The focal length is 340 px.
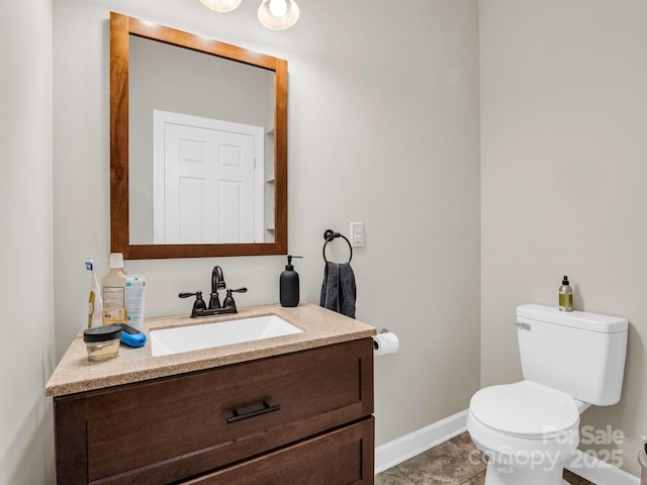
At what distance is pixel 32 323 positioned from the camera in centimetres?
88

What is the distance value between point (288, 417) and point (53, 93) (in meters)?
1.26

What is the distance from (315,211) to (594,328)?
1.35 meters

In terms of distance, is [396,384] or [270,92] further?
[396,384]

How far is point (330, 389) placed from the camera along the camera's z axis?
1023 millimetres

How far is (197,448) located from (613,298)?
6.08 feet

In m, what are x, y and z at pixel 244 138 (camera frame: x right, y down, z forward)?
(-0.33, -0.43, 1.42)

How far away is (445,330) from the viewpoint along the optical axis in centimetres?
204

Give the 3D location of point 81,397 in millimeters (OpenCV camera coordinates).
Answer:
(-503, 323, 710)

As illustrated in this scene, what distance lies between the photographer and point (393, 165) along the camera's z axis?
1833mm

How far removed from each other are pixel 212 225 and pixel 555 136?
1.82 m

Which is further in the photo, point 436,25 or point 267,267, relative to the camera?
point 436,25

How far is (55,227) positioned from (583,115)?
7.69 feet

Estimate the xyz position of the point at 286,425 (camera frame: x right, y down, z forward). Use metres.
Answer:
(-0.10, 0.51, 0.94)

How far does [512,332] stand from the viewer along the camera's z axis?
2.04 metres

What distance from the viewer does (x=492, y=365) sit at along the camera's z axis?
2.15m

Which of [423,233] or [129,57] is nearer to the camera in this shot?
[129,57]

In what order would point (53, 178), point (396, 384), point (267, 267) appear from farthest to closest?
point (396, 384) > point (267, 267) > point (53, 178)

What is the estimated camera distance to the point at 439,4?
2.01 m

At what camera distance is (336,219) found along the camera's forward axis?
1647mm

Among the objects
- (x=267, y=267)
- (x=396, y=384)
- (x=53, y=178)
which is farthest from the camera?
(x=396, y=384)

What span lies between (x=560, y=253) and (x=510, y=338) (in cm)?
59

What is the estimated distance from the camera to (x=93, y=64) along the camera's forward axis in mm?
1154
